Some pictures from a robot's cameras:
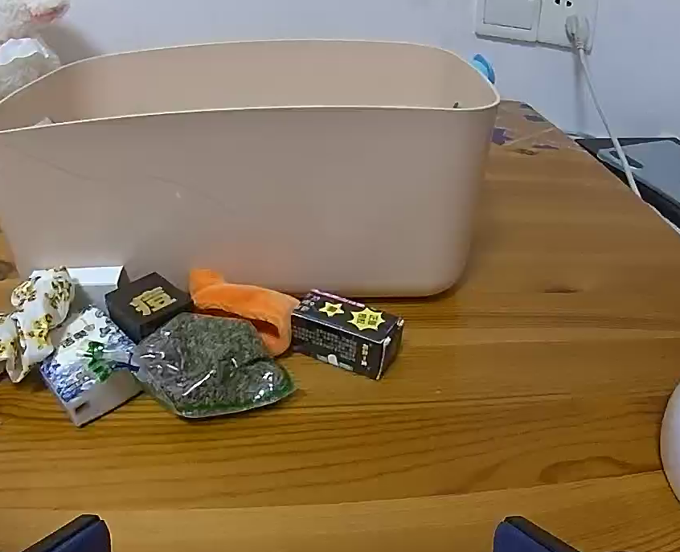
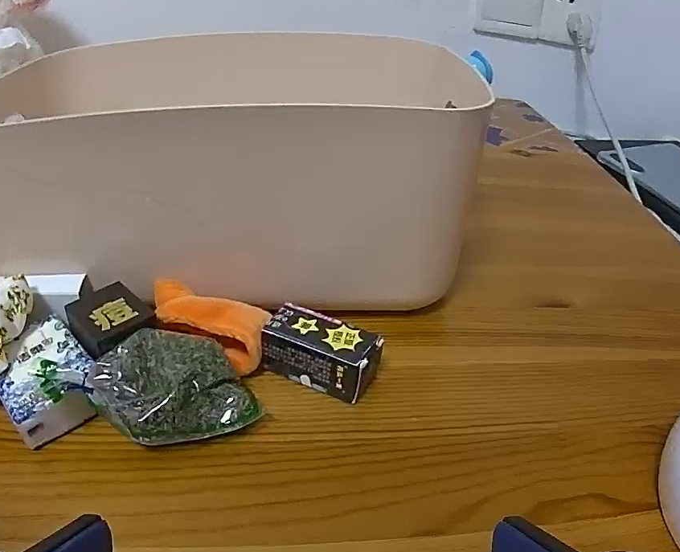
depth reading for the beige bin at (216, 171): 10.4 inches
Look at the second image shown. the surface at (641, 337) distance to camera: 12.9 inches
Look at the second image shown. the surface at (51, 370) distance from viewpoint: 8.9 inches
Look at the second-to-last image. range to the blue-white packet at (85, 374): 10.2 inches
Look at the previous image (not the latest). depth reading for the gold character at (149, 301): 11.6 inches
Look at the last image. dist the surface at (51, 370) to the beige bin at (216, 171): 4.4 inches
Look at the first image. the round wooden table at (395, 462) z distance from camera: 9.8 inches
